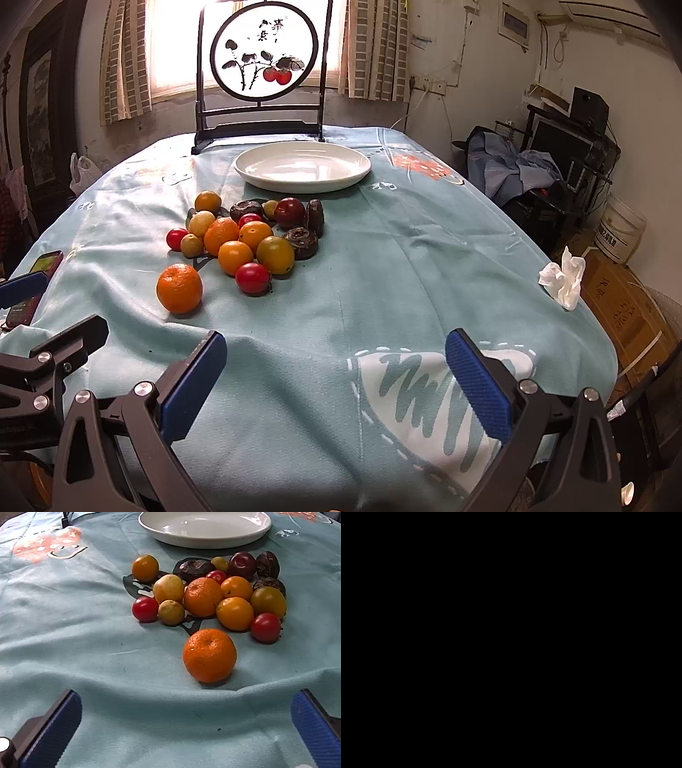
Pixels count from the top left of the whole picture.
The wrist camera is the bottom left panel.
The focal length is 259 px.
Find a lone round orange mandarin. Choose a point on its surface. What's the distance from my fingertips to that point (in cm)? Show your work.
Where the fingertips would meet: pixel (184, 684), depth ≈ 13.1 cm
Lone round orange mandarin: pixel (209, 655), depth ≈ 20.6 cm
Forward = object depth - fingertip depth = 20.6 - 13.1 = 7.5 cm
Right of the fingertips ≈ 1.9 cm
Down from the fingertips ≈ -0.4 cm
Total distance = √(forward² + right² + down²) = √(7.5² + 1.9² + (-0.4)²) = 7.7 cm
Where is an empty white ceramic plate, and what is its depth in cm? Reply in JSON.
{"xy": [204, 523], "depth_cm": 52.0}
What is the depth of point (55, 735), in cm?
8.2
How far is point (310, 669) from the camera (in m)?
0.225
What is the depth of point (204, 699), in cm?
18.9
